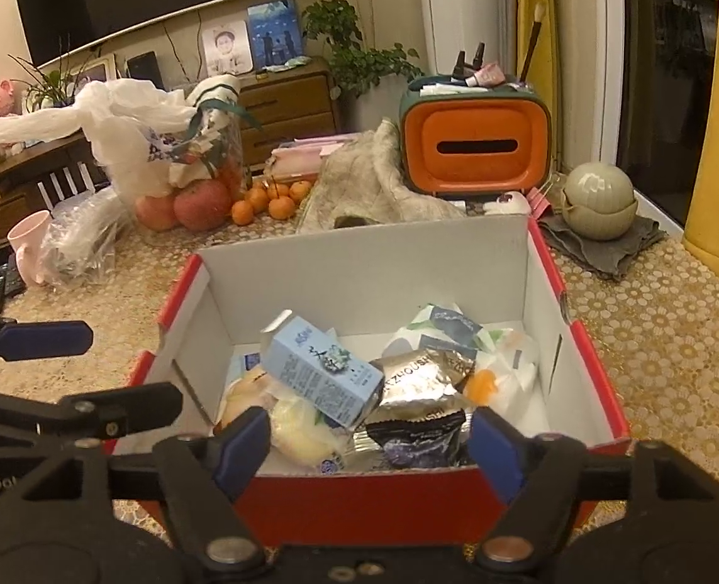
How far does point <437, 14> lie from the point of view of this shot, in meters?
Approximately 1.468 meters.
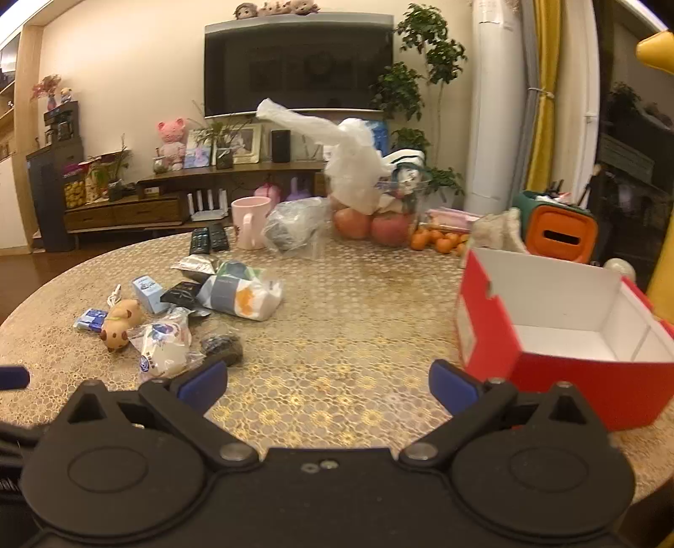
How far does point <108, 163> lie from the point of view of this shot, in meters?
Approximately 1.763 meters.
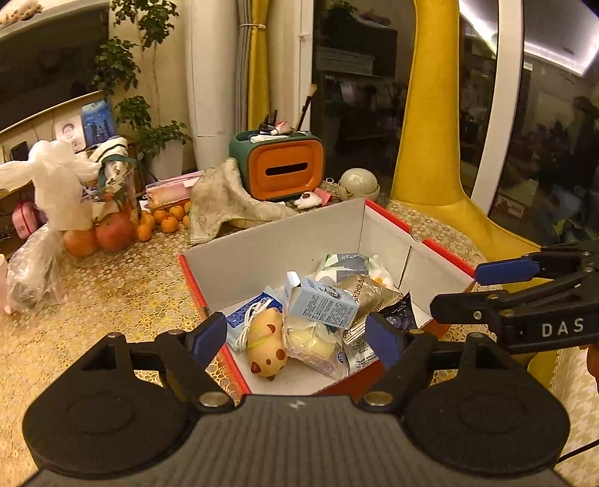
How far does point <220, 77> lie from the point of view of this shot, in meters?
Approximately 1.356 meters.
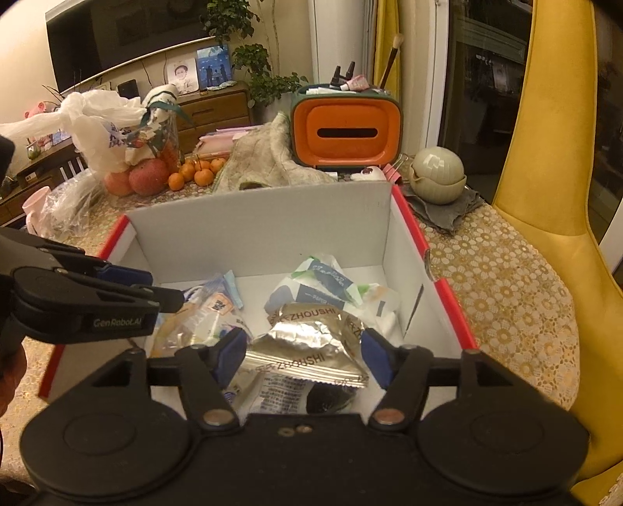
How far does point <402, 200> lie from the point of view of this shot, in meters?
Approximately 0.238 meters.
